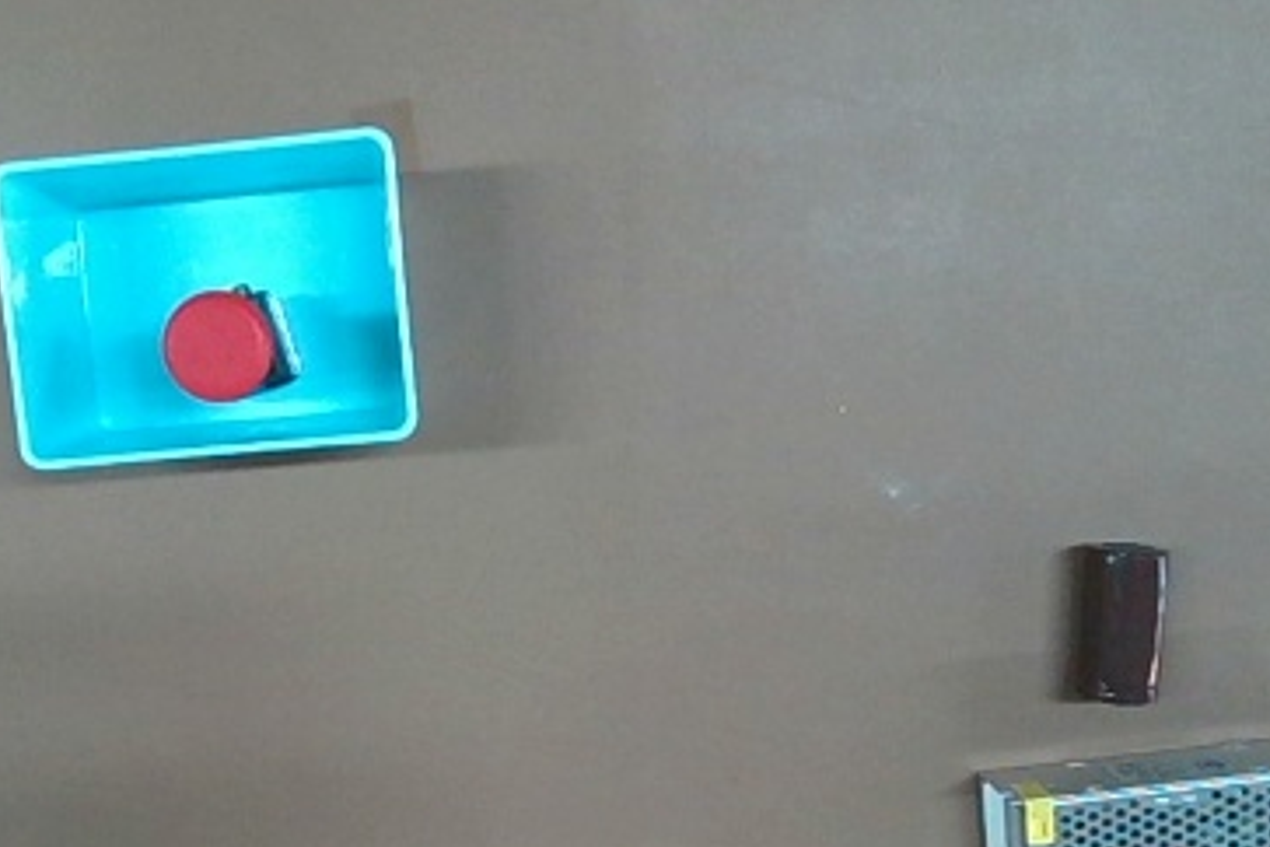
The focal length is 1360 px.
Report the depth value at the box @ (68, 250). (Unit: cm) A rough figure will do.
Approximately 53 centimetres.

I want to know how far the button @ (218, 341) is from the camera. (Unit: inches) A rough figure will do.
I'd say 19 inches.

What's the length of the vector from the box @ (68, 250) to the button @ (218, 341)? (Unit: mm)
About 101 millimetres apart.

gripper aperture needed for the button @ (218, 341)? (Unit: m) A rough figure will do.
It measures about 0.04 metres.

